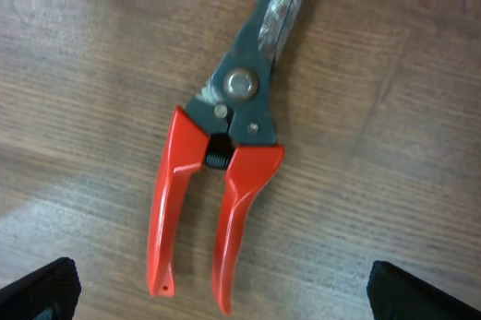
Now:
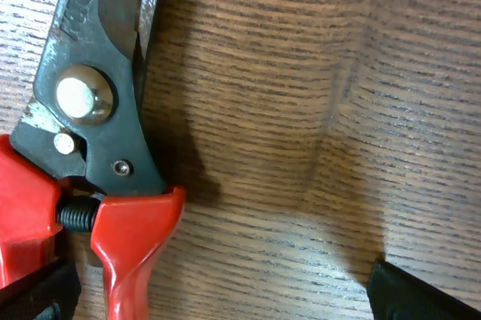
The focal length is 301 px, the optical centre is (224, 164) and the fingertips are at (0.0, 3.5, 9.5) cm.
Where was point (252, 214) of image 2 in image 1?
[316, 172]
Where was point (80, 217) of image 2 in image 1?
[219, 159]
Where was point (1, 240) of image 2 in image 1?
[170, 169]
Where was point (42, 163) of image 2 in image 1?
[201, 124]
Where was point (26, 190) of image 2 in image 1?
[191, 138]
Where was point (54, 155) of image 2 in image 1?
[210, 119]
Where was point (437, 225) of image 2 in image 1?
[434, 188]
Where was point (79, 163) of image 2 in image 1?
[224, 125]
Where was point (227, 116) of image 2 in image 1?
[311, 106]
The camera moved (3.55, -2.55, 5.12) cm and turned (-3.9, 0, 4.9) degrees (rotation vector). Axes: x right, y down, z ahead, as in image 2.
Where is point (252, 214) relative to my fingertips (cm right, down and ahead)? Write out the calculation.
Match in image 1: (316, 172)
Lens distortion: small
Corrected for the turn = (316, 172) rotated by (3.9, 0, -4.9) degrees = (316, 144)
Shift in y = 144 - 214 = -70 px
Pixels from centre = 144 - 164 = -20 px
Depth = (focal length · move down - pixels from centre · move ahead) / shift = (301 · (-2.55) - (-20) · 5.12) / (-70) = (-767.55 - (-102.4)) / (-70) = -665.15 / (-70) = 9.5 cm
Right of the camera = (x - centre x) · depth / focal length = (252 - 224) · 9.5 / 301 = 0.9 cm
Down from the camera = (y - centre y) · depth / focal length = (214 - 164) · 9.5 / 301 = 1.6 cm
Offset = (right, down, depth) - fingertips = (0.9, 1.6, 9.5) - (0.0, 3.5, 9.5) = (0.9, -1.9, 0.0) cm
Would the fingertips close on that exact spot? maybe
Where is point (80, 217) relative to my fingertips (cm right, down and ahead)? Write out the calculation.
Match in image 1: (219, 159)
Lens distortion: small
Corrected for the turn = (219, 159) rotated by (3.9, 0, -4.9) degrees = (218, 139)
Shift in x = 218 - 80 = 138 px
Pixels from centre = 218 - 224 = -6 px
Depth = (focal length · move right - pixels from centre · move ahead) / shift = (301 · 3.55 - (-6) · 5.12) / 138 = (1068.55 - (-30.72)) / 138 = 1099.27 / 138 = 8.0 cm
Right of the camera = (x - centre x) · depth / focal length = (80 - 224) · 8.0 / 301 = -3.8 cm
Down from the camera = (y - centre y) · depth / focal length = (217 - 164) · 8.0 / 301 = 1.4 cm
Offset = (right, down, depth) - fingertips = (-3.8, 1.4, 8.0) - (0.0, 3.5, 9.5) = (-3.8, -2.1, -1.5) cm
Would the fingertips close on that exact spot? no
